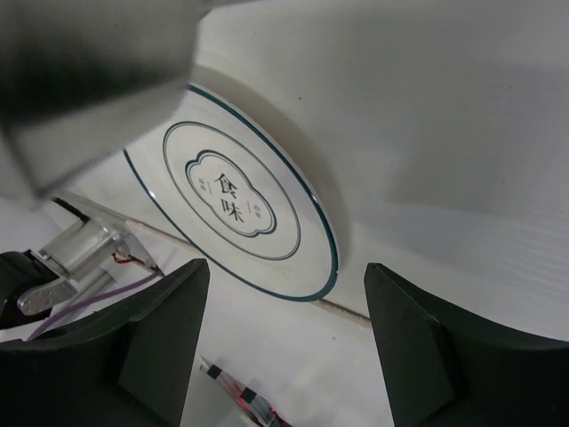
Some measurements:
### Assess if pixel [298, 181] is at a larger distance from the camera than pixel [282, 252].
No.

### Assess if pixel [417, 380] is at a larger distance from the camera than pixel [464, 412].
Yes.

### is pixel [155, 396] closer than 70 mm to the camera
No.

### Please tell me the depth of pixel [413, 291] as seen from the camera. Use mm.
I'd say 105 mm.

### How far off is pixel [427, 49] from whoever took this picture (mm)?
The depth is 109 mm.

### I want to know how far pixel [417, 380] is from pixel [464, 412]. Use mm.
That's roughly 23 mm.

